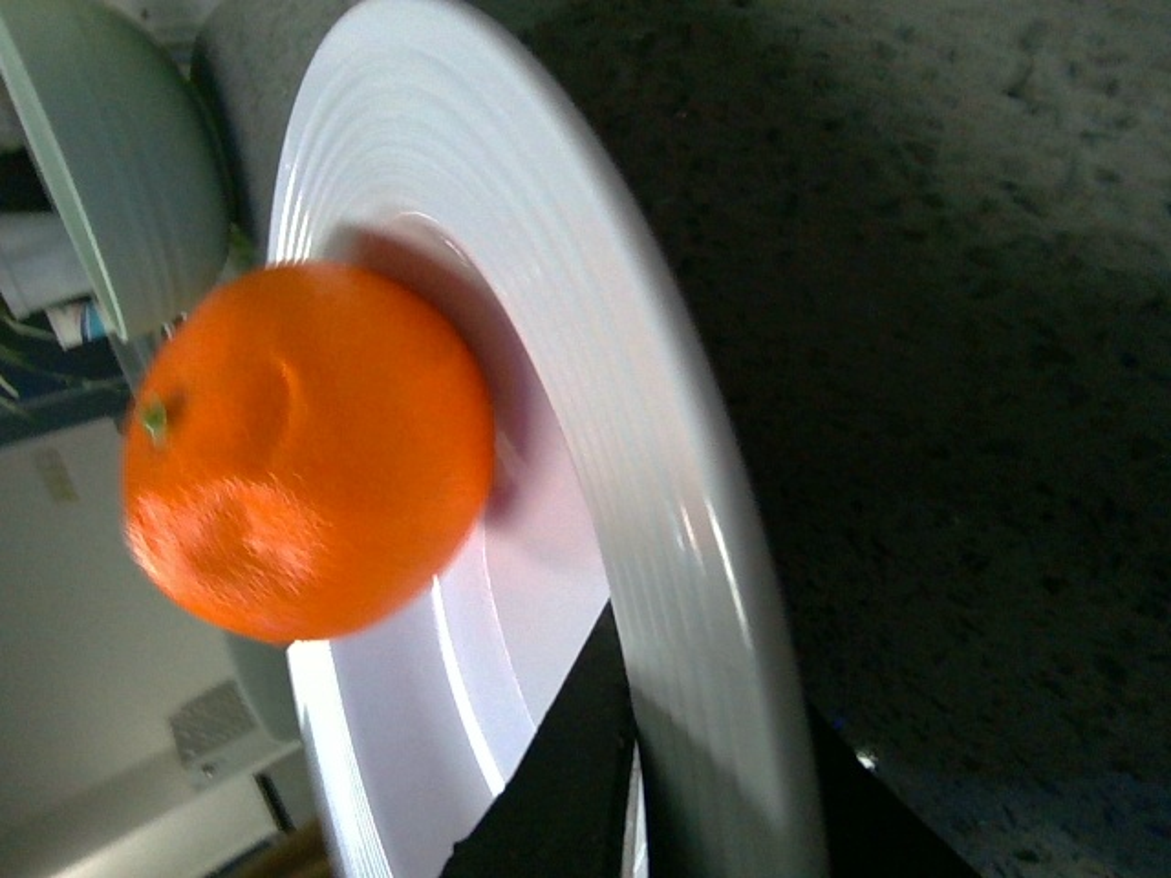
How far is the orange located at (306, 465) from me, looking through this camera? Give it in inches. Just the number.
4.7

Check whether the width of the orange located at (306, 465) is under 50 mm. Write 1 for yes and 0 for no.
0

